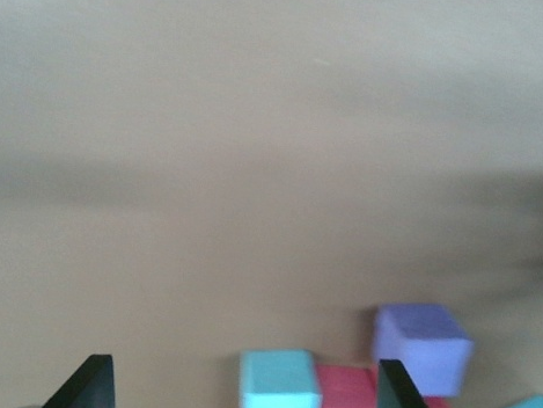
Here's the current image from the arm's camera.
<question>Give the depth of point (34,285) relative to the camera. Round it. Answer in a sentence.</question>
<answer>Point (34,285) appears at a camera distance of 39 cm.</answer>
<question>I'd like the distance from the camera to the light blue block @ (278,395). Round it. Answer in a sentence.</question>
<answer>From where the picture was taken, the light blue block @ (278,395) is about 39 cm away.</answer>
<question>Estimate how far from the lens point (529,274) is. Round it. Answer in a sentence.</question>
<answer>Looking through the camera, point (529,274) is about 43 cm away.</answer>
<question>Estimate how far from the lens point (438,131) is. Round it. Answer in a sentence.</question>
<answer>Point (438,131) is at a depth of 37 cm.</answer>
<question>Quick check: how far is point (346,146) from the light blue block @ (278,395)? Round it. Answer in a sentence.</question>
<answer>The distance from point (346,146) to the light blue block @ (278,395) is 22 cm.</answer>
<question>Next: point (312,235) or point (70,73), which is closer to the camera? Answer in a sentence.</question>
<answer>Weighing point (312,235) against point (70,73) for camera distance, the nearer is point (70,73).</answer>
